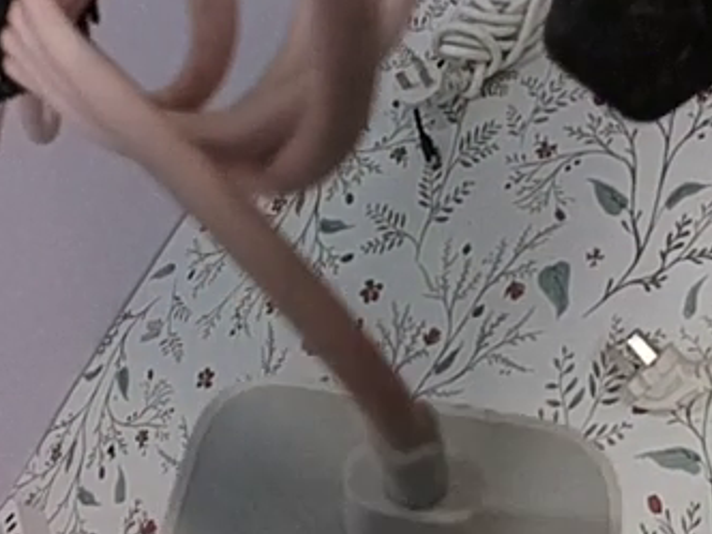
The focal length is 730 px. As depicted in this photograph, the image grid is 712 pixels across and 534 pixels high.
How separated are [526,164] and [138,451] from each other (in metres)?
0.345

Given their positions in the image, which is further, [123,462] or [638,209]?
[123,462]

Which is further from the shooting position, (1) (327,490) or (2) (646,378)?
(2) (646,378)

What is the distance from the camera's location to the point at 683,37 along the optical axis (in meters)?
0.066

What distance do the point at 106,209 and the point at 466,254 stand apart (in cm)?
30.6

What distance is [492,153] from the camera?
46.9 centimetres

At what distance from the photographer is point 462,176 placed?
472 mm

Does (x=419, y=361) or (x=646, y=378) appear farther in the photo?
(x=419, y=361)

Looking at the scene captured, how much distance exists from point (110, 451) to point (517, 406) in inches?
12.86

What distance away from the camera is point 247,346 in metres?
0.510

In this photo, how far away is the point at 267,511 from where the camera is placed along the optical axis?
3.01 inches

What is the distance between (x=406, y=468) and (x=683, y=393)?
0.968 ft

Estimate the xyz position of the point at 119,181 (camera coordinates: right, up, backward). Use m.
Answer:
(-0.195, 0.068, -0.579)

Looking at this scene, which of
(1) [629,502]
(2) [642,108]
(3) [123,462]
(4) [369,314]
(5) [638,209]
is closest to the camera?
(2) [642,108]

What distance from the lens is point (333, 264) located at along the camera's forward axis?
0.501 metres

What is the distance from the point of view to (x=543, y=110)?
460 millimetres

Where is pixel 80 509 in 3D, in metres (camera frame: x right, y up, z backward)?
(-0.214, -0.193, -0.527)

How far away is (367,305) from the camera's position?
1.536 feet

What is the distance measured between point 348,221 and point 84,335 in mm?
260

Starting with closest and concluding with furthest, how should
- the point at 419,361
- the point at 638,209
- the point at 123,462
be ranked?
the point at 638,209 → the point at 419,361 → the point at 123,462

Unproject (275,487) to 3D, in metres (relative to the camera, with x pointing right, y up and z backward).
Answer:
(-0.009, -0.024, -0.077)

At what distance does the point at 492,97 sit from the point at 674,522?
1.009ft

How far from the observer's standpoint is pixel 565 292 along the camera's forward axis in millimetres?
393
